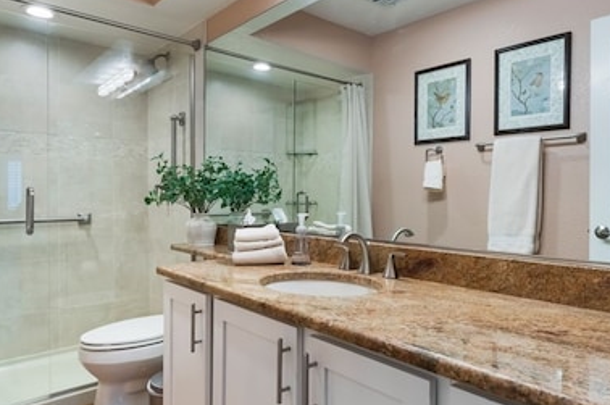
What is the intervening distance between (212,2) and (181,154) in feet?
3.08

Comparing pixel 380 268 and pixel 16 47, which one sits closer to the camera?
pixel 380 268

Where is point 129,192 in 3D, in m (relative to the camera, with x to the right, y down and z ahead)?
(-1.27, -0.07, 3.28)

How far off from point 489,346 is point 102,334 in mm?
1899

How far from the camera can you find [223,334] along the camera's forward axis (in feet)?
4.51

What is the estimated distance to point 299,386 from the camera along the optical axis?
1.09 metres

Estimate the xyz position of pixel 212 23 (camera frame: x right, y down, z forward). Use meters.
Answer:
(-0.53, -1.04, 2.54)

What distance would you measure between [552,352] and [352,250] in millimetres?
996

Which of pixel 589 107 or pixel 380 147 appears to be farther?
pixel 380 147

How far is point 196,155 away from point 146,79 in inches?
35.9

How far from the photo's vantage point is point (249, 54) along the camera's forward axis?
2.37 metres

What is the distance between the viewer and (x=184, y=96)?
281cm

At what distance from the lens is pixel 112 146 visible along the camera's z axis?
3202mm

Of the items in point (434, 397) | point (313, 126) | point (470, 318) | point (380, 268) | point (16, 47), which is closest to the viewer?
point (434, 397)

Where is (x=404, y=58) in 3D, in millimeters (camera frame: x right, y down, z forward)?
(378, -542, 1613)

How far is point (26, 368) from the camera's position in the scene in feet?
9.33

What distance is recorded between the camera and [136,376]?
211 centimetres

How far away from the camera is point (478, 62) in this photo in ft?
4.53

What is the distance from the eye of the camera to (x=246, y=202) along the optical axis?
2.34m

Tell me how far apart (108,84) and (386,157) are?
232 centimetres

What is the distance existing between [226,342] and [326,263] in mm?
609

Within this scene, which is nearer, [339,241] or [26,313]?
[339,241]

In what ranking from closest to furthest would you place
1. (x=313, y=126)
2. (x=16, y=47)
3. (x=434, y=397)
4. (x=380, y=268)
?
(x=434, y=397), (x=380, y=268), (x=313, y=126), (x=16, y=47)
